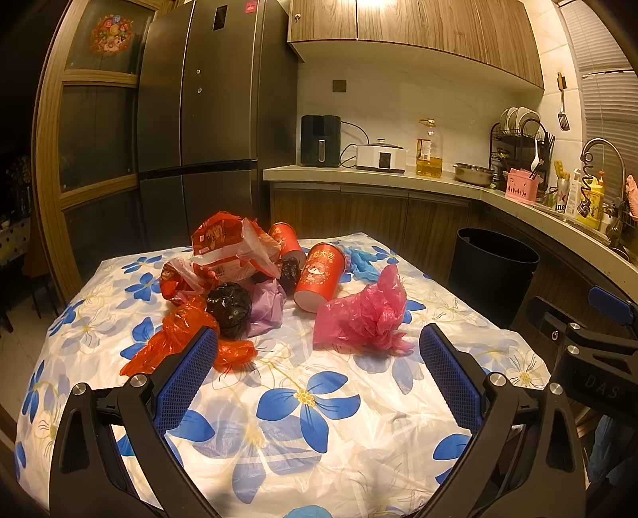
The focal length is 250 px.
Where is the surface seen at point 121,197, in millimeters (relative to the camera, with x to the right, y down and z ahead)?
(-1053, -339, 985)

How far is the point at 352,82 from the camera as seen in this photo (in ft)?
4.065

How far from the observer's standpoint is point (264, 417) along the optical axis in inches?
7.51

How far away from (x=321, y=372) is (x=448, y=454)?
0.168 metres

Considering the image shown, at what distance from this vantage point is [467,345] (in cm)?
27.8

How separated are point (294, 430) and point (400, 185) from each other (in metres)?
0.961

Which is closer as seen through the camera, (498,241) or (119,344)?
(119,344)

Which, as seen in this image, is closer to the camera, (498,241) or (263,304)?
(263,304)

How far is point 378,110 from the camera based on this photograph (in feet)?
4.231

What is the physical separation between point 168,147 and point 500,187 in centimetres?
184.8

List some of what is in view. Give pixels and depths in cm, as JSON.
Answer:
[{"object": "orange bag", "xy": [180, 339], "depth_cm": 21.1}, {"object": "flowered table", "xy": [303, 403], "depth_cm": 21.3}, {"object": "black crumpled bag", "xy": [229, 305], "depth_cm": 26.7}, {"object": "kitchen counter", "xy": [441, 183], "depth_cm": 90.1}, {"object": "red-and-white wrapper", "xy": [231, 247], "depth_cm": 30.7}, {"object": "black bin", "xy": [493, 275], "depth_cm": 40.1}]

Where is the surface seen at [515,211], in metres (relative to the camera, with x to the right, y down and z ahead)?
(0.656, -0.162, 0.608)

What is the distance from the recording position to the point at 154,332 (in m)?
0.268

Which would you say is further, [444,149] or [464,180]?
[444,149]

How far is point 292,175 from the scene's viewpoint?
1001 mm

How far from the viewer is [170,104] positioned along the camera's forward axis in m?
0.816

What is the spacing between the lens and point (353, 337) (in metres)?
0.279

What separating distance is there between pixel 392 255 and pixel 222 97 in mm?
885
